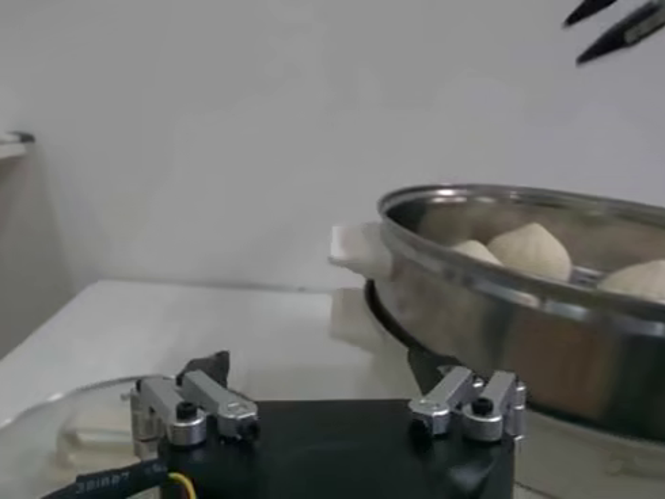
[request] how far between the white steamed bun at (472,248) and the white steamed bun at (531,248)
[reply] 7.9 cm
